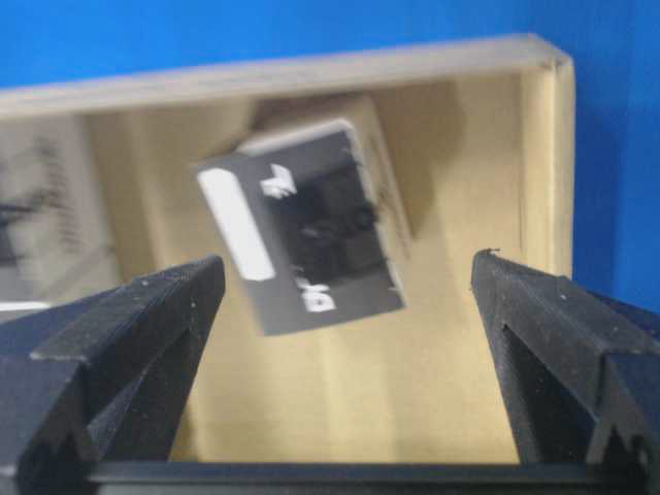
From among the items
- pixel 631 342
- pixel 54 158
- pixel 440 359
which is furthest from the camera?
pixel 440 359

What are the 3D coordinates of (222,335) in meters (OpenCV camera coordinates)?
(-0.045, 0.035, 0.293)

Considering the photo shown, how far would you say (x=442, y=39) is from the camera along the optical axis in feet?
0.763

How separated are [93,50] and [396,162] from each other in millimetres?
123

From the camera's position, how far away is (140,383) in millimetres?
126

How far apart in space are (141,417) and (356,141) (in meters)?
0.106

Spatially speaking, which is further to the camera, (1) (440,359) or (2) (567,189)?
(1) (440,359)

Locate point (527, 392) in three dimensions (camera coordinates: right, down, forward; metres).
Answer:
(0.037, 0.025, 0.124)

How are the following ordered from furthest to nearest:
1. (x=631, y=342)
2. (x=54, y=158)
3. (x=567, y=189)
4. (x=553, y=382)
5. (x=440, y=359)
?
(x=440, y=359) → (x=54, y=158) → (x=567, y=189) → (x=553, y=382) → (x=631, y=342)

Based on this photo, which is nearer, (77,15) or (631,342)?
(631,342)

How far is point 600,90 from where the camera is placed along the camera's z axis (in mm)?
232

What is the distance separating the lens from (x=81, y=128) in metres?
0.243

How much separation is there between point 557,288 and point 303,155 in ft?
0.328

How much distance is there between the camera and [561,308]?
0.109 meters

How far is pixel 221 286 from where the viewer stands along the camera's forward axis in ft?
0.512

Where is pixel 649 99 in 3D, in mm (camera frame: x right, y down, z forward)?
(111, -54, 231)

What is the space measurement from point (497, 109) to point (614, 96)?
39 millimetres

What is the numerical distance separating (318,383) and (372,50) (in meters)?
0.142

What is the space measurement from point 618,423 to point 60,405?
0.071m

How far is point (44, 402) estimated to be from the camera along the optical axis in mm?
81

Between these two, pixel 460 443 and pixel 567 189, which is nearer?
pixel 567 189

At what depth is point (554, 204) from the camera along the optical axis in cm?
19.3

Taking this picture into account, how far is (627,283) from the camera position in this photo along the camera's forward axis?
0.839 feet
